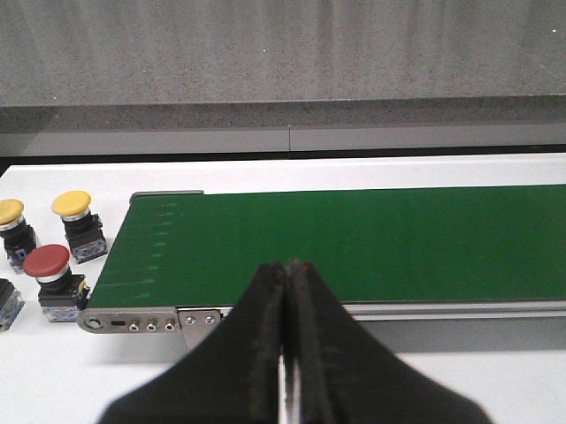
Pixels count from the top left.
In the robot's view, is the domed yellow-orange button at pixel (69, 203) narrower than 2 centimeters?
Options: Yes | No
No

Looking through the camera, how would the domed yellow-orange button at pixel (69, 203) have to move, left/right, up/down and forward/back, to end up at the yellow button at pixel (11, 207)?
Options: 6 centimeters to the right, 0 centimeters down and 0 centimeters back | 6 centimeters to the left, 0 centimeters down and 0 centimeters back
6 centimeters to the left, 0 centimeters down and 0 centimeters back

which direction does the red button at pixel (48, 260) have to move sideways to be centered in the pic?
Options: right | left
right

